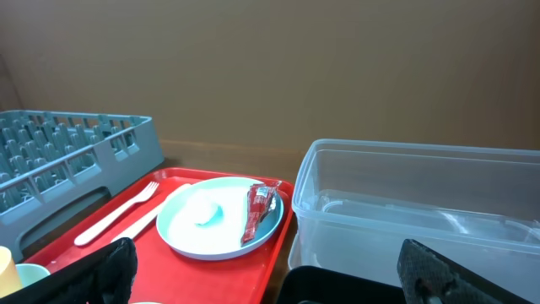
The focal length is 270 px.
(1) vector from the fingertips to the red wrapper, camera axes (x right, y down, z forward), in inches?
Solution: [-0.3, 1.2, 13.2]
